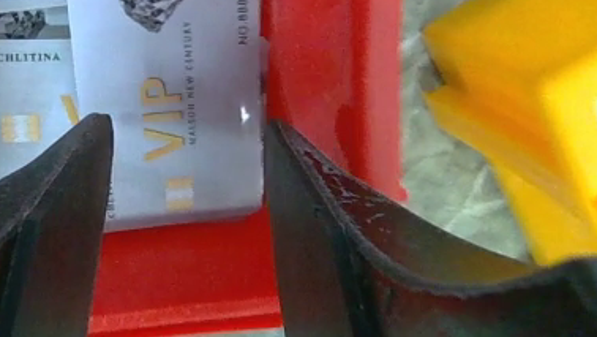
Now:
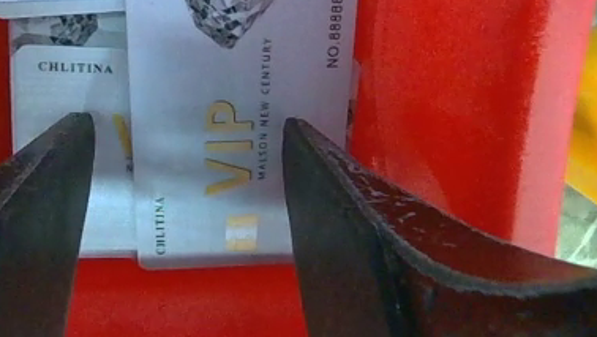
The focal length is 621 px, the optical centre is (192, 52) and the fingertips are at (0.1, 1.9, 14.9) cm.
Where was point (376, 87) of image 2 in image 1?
[278, 58]
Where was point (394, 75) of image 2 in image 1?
[288, 45]
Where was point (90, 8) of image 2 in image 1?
[37, 4]
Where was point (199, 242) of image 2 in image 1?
[143, 204]
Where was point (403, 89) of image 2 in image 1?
[295, 57]
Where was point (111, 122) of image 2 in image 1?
[60, 102]
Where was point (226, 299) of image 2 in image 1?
[171, 253]
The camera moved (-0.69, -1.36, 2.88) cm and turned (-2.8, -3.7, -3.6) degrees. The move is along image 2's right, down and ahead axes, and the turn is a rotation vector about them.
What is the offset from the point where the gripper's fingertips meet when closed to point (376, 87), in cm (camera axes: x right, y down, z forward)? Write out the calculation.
Match in image 1: (278, 58)
Lens distortion: small
Without the rotation = (278, 58) rotated by (2.8, 3.7, 3.6) degrees = (320, 34)
Shift in x = 320 − 376 = -56 px
Pixels from centre = 320 − 192 = 128 px
Depth = (focal length × move right − pixels from centre × move ahead) / shift = (621 × (-0.69) − 128 × 2.88) / (-56) = (-428.49 − 368.64) / (-56) = -797.13 / (-56) = 14.2 cm
Right of the camera = (x − centre x) × depth / focal length = (376 − 192) × 14.2 / 621 = 4.2 cm
Down from the camera = (y − centre y) × depth / focal length = (87 − 52) × 14.2 / 621 = 0.8 cm
From the fingertips = (right, down, depth) − fingertips = (4.2, 0.8, 14.2) − (0.1, 1.9, 14.9) = (4.1, -1.1, -0.7) cm
Would closing now pinch that exact spot? maybe
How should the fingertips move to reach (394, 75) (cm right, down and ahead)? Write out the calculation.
Match in image 1: (288, 45)
Lens distortion: small
Without the rotation = (288, 45) rotated by (2.8, 3.7, 3.6) degrees = (331, 22)
Shift in x = 331 − 394 = -63 px
Pixels from centre = 331 − 192 = 139 px
Depth = (focal length × move right − pixels from centre × move ahead) / shift = (621 × (-0.69) − 139 × 2.88) / (-63) = (-428.49 − 400.32) / (-63) = -828.81 / (-63) = 13.2 cm
Right of the camera = (x − centre x) × depth / focal length = (394 − 192) × 13.2 / 621 = 4.3 cm
Down from the camera = (y − centre y) × depth / focal length = (75 − 52) × 13.2 / 621 = 0.5 cm
From the fingertips = (right, down, depth) − fingertips = (4.3, 0.5, 13.2) − (0.1, 1.9, 14.9) = (4.2, -1.4, -1.7) cm
Would closing now pinch that exact spot? no
